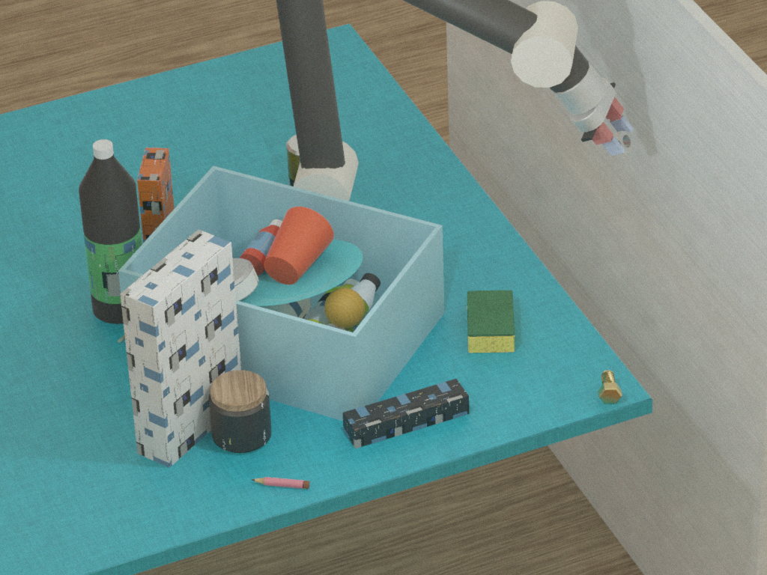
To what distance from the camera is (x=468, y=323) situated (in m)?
4.617

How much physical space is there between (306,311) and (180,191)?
0.468 metres

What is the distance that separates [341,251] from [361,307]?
0.140m

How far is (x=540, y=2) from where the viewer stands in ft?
14.975

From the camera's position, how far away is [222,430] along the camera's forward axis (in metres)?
4.426

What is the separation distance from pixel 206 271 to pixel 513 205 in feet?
3.922

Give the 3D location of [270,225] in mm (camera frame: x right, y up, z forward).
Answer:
(-175, 96, 4666)

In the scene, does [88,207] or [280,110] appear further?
[280,110]

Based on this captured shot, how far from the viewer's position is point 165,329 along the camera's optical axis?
4293 mm

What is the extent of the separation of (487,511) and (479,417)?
97.7 centimetres

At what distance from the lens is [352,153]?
479.8 centimetres

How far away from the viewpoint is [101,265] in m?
4.641

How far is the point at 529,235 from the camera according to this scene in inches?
211.73

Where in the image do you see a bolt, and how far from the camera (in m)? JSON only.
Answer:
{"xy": [609, 388], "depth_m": 4.494}

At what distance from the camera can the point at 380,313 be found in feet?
14.623

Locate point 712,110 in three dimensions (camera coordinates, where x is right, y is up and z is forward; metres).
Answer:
(0.495, 0.266, 4.508)

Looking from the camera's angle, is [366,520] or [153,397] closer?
[153,397]

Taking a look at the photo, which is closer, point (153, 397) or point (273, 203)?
point (153, 397)
